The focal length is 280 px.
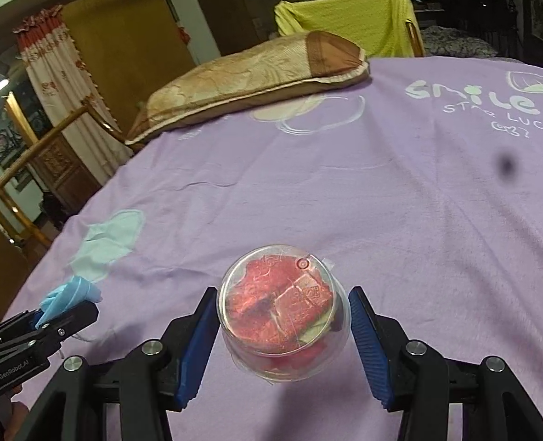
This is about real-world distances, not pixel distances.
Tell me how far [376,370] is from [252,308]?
0.166ft

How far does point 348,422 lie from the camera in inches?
5.15

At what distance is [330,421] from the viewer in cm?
13.5

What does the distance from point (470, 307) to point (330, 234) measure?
0.433ft

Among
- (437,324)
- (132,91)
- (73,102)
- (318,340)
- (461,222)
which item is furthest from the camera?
(132,91)

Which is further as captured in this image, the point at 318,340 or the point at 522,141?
the point at 522,141

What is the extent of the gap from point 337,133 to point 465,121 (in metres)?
0.180

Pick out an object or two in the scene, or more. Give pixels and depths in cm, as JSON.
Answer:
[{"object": "cup lid", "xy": [277, 306], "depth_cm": 10.2}]

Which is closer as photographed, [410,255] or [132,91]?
[410,255]

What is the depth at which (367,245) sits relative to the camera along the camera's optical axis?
0.220 metres

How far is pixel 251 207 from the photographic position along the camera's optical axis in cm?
31.0

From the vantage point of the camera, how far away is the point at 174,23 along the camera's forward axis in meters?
2.022

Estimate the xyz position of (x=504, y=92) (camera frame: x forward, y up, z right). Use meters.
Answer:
(0.318, 0.219, 0.388)

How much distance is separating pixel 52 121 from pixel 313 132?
1.788 meters

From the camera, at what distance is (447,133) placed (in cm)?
28.8

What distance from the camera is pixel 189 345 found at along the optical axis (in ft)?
0.260

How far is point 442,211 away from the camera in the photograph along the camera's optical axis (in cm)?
21.2

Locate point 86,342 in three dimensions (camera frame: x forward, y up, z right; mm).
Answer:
(244, -134, -208)
